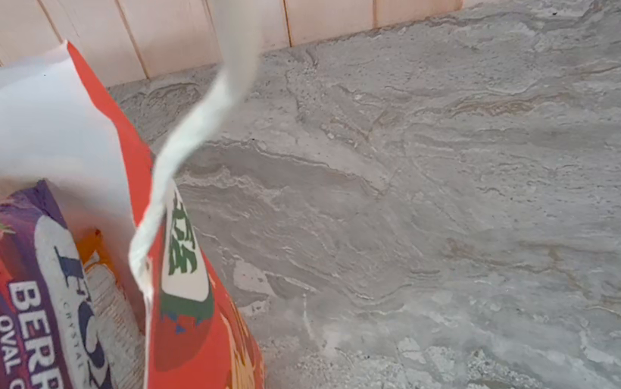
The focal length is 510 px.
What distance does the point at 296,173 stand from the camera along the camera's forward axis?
42.1 centimetres

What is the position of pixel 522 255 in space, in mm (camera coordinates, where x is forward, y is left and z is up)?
(375, -122, -36)

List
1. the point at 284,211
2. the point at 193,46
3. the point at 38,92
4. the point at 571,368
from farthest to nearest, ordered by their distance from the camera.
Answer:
the point at 193,46, the point at 284,211, the point at 571,368, the point at 38,92

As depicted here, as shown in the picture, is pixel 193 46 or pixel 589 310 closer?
pixel 589 310

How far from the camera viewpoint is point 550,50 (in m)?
0.458

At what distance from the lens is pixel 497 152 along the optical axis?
0.415 metres

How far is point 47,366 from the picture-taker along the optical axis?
12.9 cm

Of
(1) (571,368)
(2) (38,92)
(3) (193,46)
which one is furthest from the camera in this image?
(3) (193,46)

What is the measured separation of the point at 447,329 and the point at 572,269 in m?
0.079

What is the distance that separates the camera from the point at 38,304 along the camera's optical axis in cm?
13.3

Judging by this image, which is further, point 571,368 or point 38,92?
point 571,368

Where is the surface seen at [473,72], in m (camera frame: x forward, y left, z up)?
(0.455, -0.114, 0.087)

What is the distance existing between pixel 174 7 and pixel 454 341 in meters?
0.329

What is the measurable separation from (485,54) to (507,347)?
0.221 meters

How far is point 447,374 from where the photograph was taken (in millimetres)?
338

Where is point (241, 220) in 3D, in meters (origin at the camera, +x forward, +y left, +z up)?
(0.403, 0.057, -0.019)

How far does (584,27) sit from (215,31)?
0.280 m

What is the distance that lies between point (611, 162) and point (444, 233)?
0.108 meters

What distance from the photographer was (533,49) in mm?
460

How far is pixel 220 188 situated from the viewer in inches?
16.56

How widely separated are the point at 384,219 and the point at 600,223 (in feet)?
0.394

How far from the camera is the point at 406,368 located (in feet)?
1.117

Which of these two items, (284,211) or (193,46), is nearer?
(284,211)
